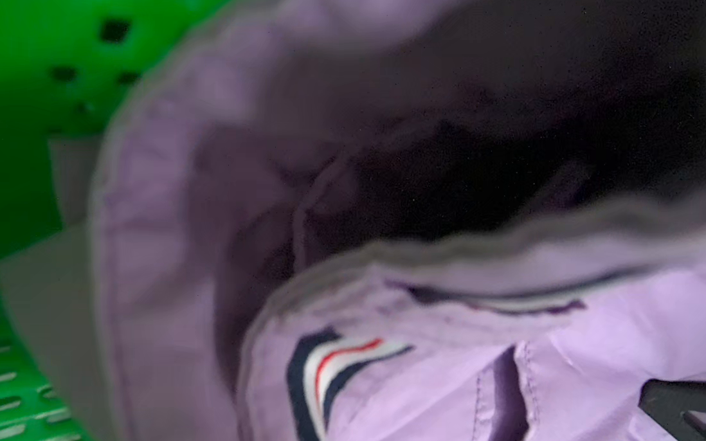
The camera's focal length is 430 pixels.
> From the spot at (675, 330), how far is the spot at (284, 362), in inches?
6.9 in
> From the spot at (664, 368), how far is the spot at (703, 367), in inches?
0.7 in
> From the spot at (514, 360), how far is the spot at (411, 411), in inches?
1.7 in
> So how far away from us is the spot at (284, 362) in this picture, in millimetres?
70 mm
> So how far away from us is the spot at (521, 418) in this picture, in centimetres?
15.3 cm
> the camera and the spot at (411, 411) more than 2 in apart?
yes
